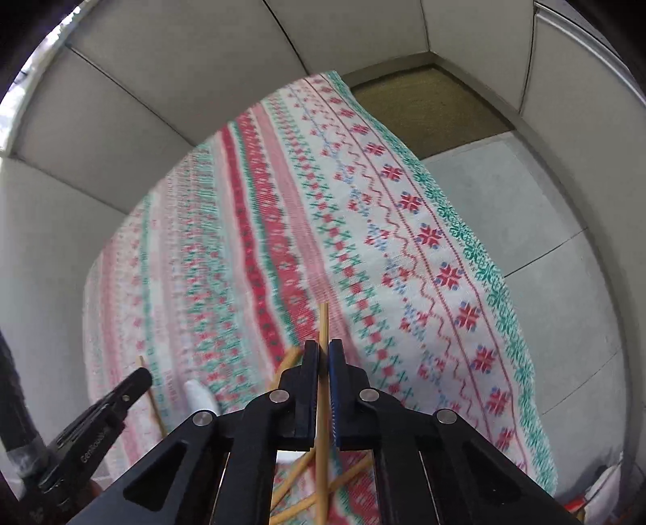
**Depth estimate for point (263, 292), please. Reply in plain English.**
In this image, the depth of point (263, 292) is roughly 0.176 metres.

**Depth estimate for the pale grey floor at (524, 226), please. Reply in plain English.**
In this image, the depth of the pale grey floor at (524, 226) is roughly 0.384 metres.

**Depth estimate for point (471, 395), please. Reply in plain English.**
In this image, the depth of point (471, 395) is roughly 0.116 metres.

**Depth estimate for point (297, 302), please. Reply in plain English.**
In this image, the depth of point (297, 302) is roughly 0.165 metres.

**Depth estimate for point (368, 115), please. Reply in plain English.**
In this image, the depth of point (368, 115) is roughly 0.181 metres.

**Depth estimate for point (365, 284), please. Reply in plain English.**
In this image, the depth of point (365, 284) is roughly 0.152 metres.

